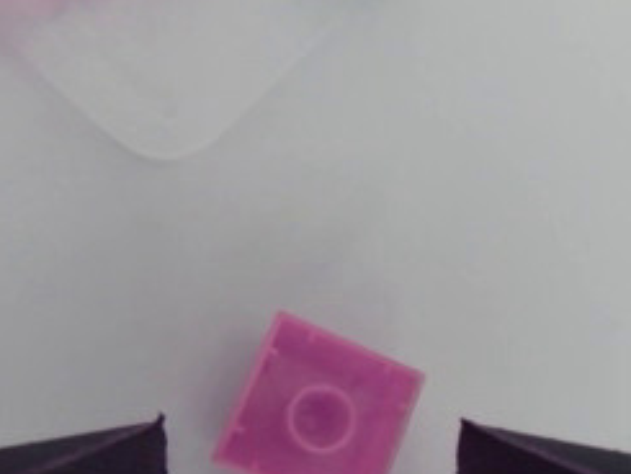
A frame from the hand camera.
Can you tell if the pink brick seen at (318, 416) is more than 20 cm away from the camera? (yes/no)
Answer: no
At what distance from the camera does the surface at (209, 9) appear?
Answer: 16.0 cm
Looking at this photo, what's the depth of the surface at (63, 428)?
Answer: 11.6 cm
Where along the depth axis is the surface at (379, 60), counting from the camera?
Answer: 16.3 cm
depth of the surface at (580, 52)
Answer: 17.9 cm
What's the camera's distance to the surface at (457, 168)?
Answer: 15.3 cm
